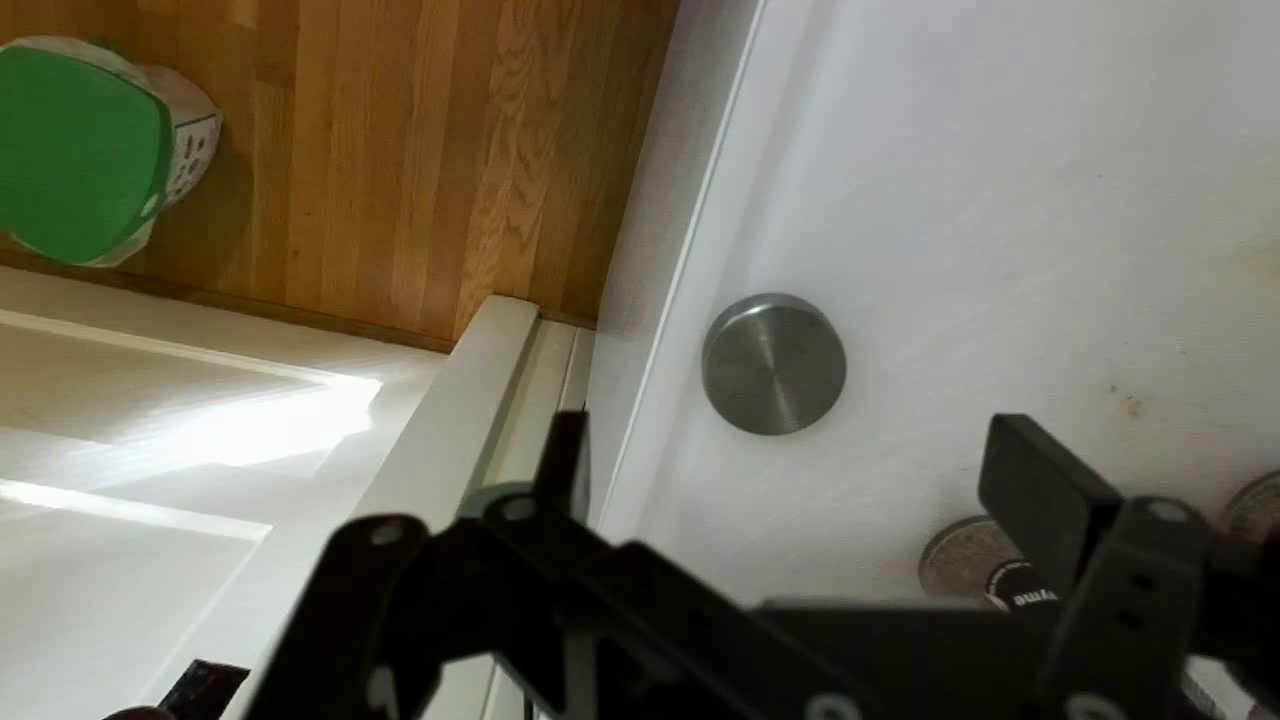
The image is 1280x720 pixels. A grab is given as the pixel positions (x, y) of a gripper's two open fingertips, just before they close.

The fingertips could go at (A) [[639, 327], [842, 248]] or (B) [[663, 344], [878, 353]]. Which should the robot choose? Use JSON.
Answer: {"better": "B", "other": "slips"}

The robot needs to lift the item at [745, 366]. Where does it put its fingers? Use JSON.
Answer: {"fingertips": [[676, 400], [869, 316]]}

